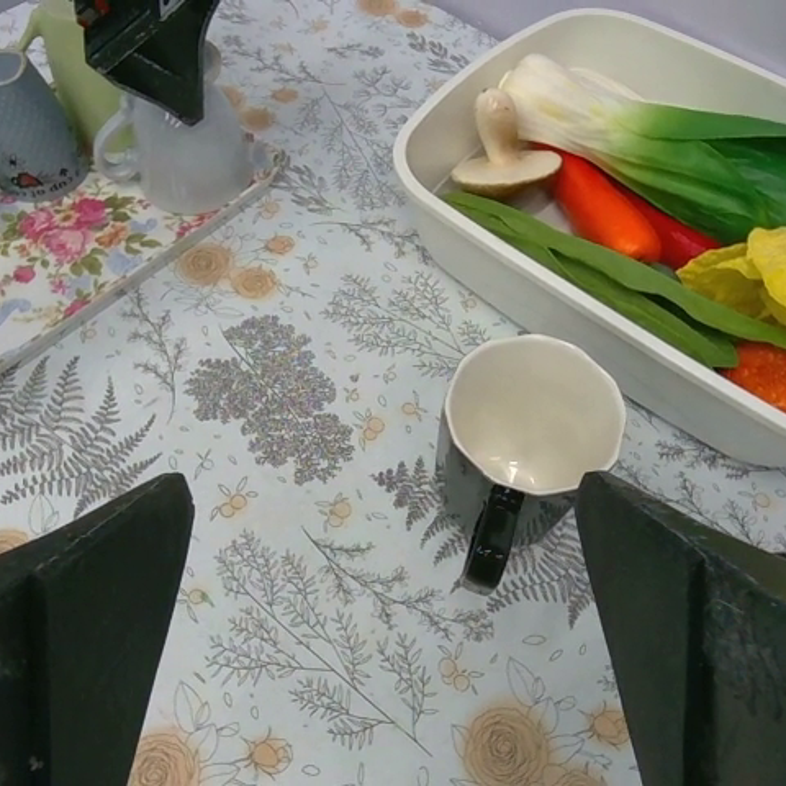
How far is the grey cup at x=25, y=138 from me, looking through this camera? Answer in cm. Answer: 48.8
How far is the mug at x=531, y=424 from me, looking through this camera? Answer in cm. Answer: 37.6
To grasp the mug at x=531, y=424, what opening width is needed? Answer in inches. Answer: 3.0
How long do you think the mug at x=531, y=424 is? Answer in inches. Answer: 4.3
